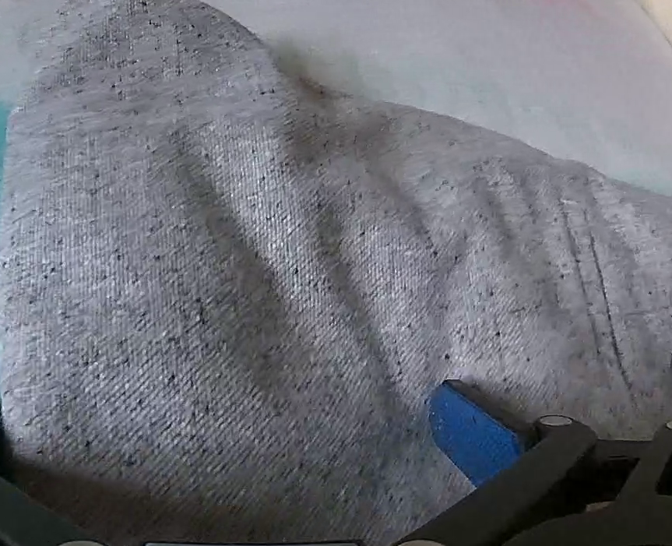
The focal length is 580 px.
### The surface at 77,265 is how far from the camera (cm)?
It's 12.1 centimeters away.

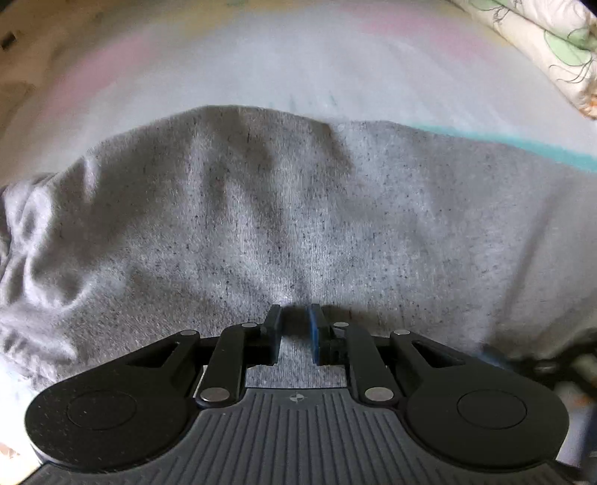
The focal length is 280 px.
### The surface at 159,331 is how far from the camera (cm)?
It's 14.6 centimeters away.

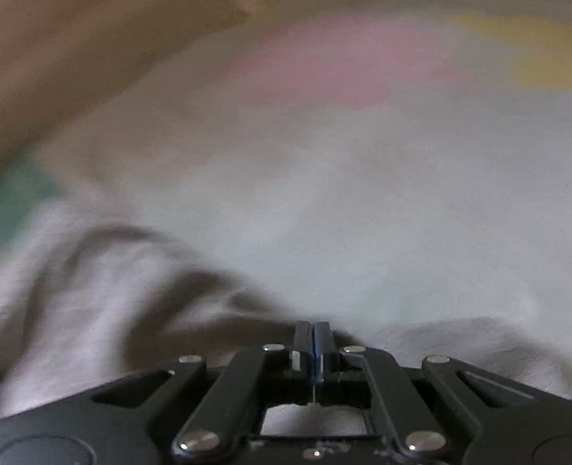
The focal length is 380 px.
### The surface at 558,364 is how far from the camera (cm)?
It's 15.8 centimeters away.

